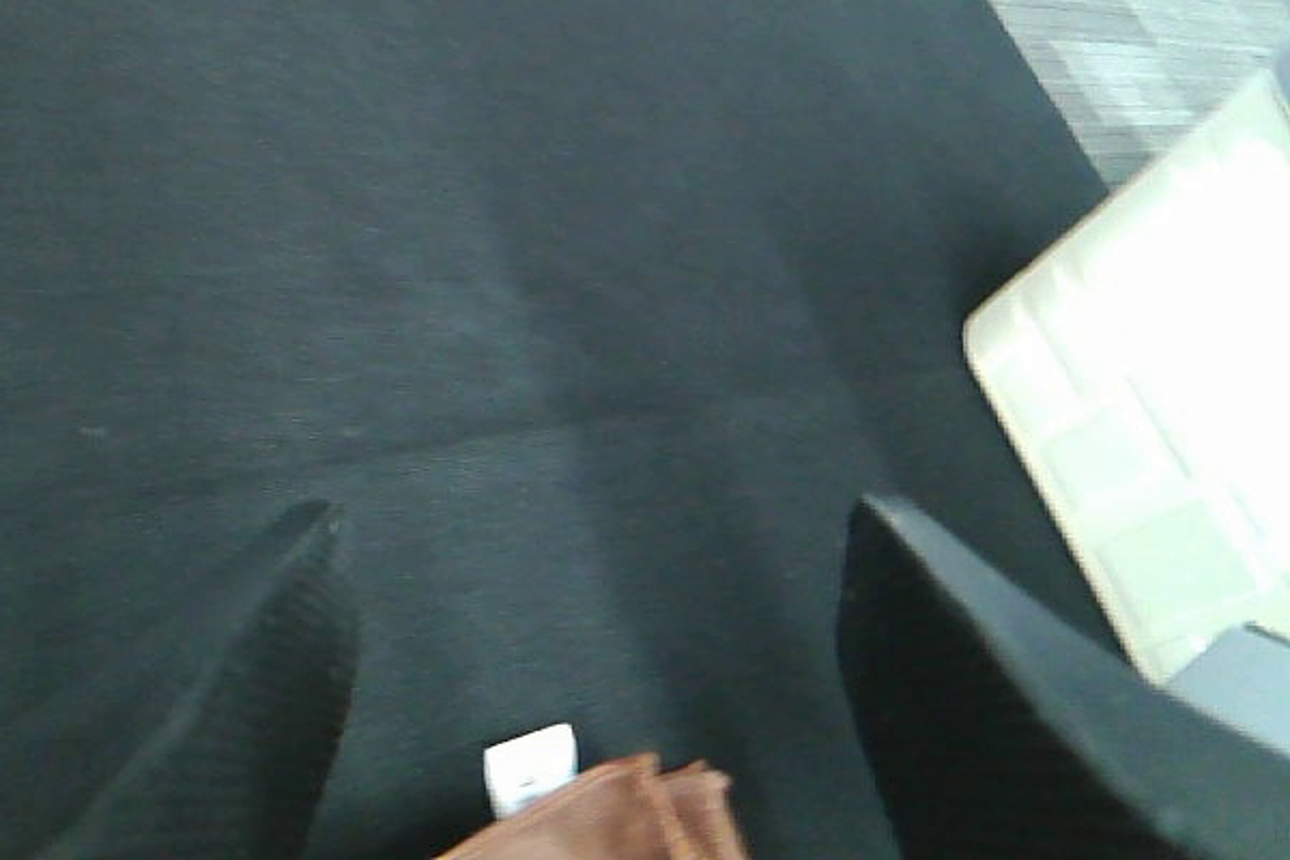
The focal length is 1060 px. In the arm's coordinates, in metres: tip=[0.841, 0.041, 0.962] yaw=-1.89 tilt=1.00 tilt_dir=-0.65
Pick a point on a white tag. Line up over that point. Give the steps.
White tag: pixel (532, 766)
Spot straight below the gripper: (210, 803)
Error right in the image ≈ 0.092 m
Error up in the image ≈ 0.015 m
Image right, in the arm's axes = (cos(yaw), sin(yaw)) = (cos(-1.89), sin(-1.89)) = (-0.314, -0.949)
Image up, in the arm's axes = (-sin(yaw), cos(yaw)) = (0.949, -0.314)
Move = error right * image right + error up * image up = 0.092 * (-0.314, -0.949) + 0.015 * (0.949, -0.314) = (-0.015, -0.092) m
New position = tip + move = (0.841, 0.041) + (-0.015, -0.092) = (0.826, -0.051) m
Distance to move = sqrt((-0.015)^2 + (-0.092)^2) = 0.093 m
Lined up before moving (within 0.02 m)? 0.093 >= 0.02, so no
